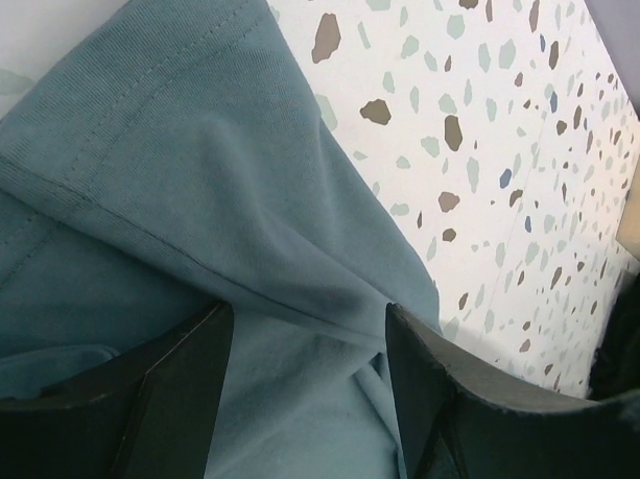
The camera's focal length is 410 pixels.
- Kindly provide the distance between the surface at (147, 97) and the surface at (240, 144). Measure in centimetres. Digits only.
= 2.9
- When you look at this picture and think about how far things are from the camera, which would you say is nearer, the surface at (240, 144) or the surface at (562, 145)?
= surface at (240, 144)
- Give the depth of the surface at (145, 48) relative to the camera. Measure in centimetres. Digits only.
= 10.5
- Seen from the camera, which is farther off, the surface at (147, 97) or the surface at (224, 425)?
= surface at (224, 425)
